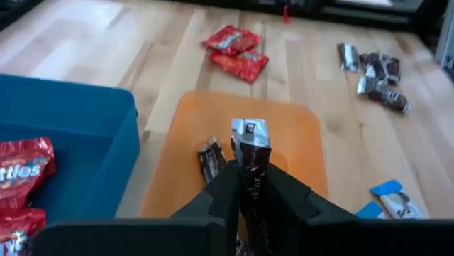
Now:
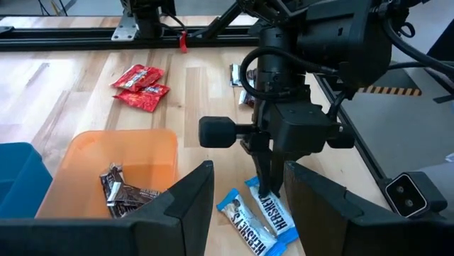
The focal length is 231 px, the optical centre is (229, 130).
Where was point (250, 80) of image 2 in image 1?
[369, 67]
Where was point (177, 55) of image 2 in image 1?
[273, 22]
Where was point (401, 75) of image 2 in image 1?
out of view
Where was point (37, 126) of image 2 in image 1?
[119, 75]
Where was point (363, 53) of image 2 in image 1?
moved
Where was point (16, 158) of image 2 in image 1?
[107, 108]
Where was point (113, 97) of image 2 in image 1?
[204, 56]
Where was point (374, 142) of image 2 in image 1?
hidden
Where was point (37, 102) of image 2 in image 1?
[118, 47]
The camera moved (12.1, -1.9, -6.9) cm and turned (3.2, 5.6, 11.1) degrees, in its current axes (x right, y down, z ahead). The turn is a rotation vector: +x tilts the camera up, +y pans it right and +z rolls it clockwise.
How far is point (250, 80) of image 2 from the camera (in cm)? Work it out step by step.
Match in image 1: (369, 67)
Lens distortion: small
Without the rotation = (369, 67) rotated by (-3.2, -5.6, -11.1) degrees = (326, 61)
Shift in x = 326 - 250 = 76 px
Pixels from centre = 326 - 229 = 97 px
Depth = (focal length * move right - pixels from centre * move ahead) / shift = (231 * 12.1 - 97 * (-6.9)) / 76 = (2795.1 - (-669.3)) / 76 = 3464.4 / 76 = 45.6 cm
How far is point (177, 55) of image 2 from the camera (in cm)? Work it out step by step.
Match in image 1: (273, 22)
Lens distortion: small
Without the rotation = (273, 22) rotated by (-3.2, -5.6, -11.1) degrees = (230, 34)
Shift in x = 230 - 177 = 53 px
Pixels from centre = 230 - 229 = 1 px
Depth = (focal length * move right - pixels from centre * move ahead) / shift = (231 * 12.1 - 1 * (-6.9)) / 53 = (2795.1 - (-6.9)) / 53 = 2802 / 53 = 52.9 cm
